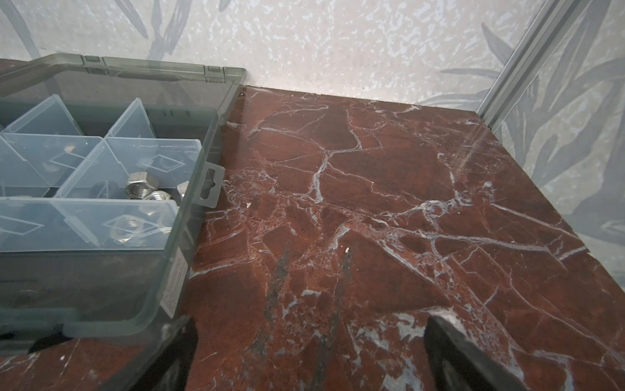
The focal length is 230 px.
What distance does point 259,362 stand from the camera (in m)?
0.149

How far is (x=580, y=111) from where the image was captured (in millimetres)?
305

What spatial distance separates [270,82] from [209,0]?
136mm

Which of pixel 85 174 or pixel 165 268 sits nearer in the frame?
pixel 165 268

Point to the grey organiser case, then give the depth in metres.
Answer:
(186, 236), 0.159 metres

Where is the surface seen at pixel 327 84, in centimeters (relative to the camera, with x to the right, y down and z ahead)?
(2.7, -18.8, 42.0)

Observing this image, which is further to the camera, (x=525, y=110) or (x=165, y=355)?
(x=525, y=110)

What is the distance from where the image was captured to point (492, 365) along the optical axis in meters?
0.068

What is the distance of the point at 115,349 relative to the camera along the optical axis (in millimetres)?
144

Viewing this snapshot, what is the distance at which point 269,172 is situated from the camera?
0.855ft

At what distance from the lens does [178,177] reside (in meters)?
0.213

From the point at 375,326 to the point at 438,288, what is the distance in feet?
0.213

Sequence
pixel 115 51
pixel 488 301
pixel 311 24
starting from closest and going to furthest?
pixel 488 301 → pixel 311 24 → pixel 115 51

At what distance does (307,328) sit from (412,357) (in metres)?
0.074

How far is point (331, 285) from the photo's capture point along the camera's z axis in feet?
0.612

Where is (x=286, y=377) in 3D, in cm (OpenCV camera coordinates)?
(-1.6, 10.6, 14.6)

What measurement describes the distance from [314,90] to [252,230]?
307mm

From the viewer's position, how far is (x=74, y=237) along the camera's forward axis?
6.42 inches
